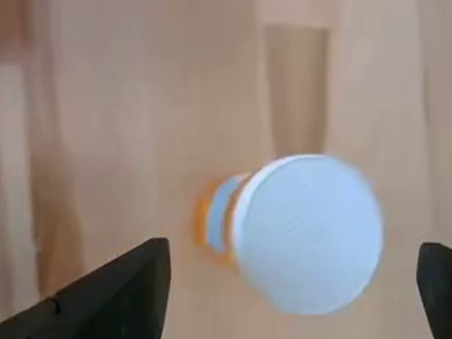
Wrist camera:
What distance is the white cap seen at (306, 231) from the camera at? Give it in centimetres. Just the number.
13.2
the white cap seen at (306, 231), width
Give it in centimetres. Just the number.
4.5
